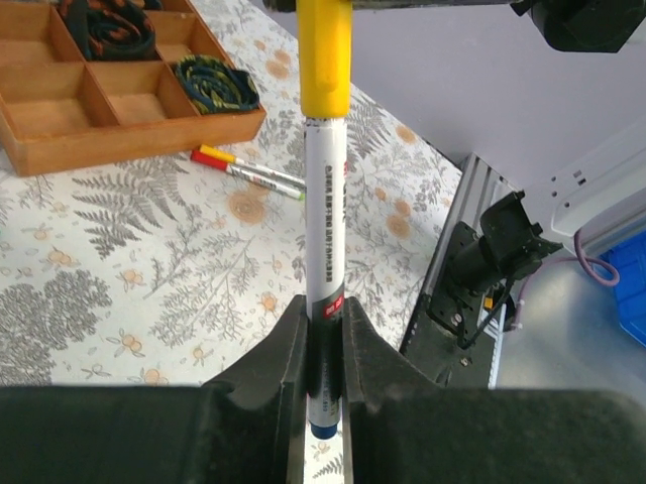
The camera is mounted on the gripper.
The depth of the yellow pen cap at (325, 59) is 8.5 cm.
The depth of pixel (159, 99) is 51.7 cm.
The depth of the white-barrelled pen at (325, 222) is 10.2 cm.
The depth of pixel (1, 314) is 33.3 cm.
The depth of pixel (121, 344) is 36.0 cm.
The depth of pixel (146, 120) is 49.5 cm.
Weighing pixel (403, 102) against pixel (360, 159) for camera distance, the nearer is pixel (360, 159).
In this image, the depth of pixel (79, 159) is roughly 41.6 cm.
